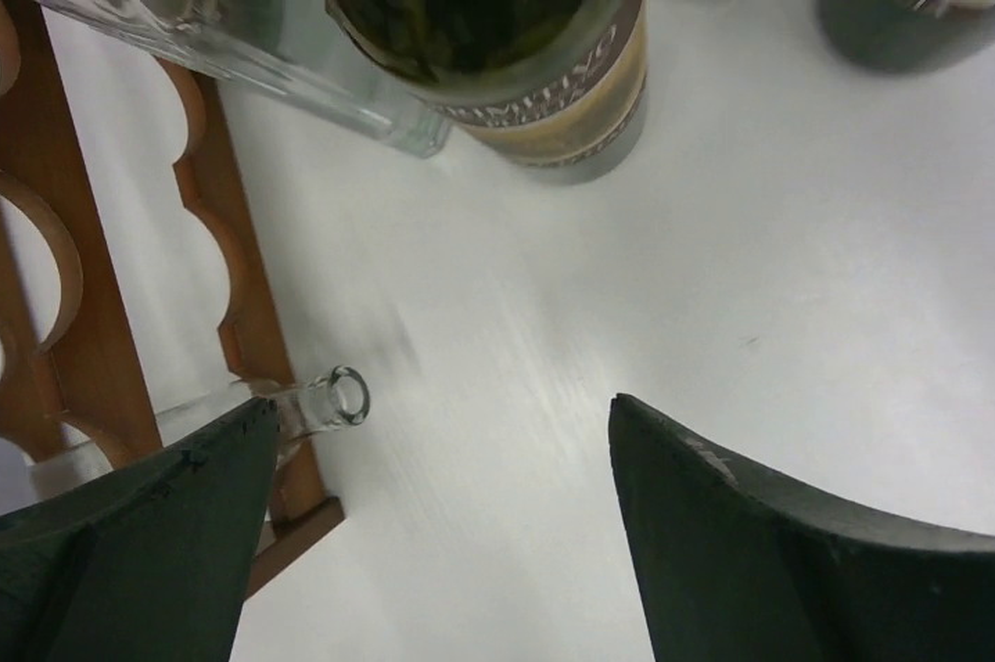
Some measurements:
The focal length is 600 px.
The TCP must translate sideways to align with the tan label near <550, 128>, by 1.3 in right.
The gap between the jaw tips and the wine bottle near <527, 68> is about 3.2 in.
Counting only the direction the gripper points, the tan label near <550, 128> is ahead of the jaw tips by 3.1 in.
